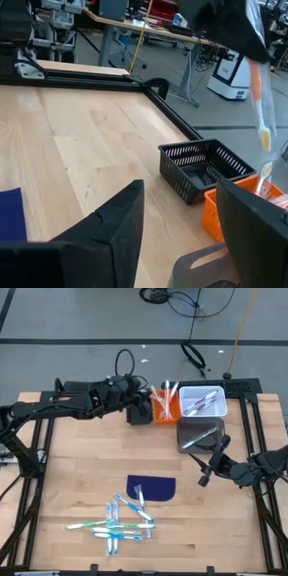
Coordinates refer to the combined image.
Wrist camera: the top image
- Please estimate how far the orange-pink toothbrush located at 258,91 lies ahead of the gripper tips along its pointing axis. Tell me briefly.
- 21.4cm forward.
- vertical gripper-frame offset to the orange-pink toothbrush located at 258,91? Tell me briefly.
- About 0.7cm up.
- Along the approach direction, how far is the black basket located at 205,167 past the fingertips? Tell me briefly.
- 38.3cm ahead.
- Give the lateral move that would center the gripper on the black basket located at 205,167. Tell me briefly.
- I'd say 9.3cm right.
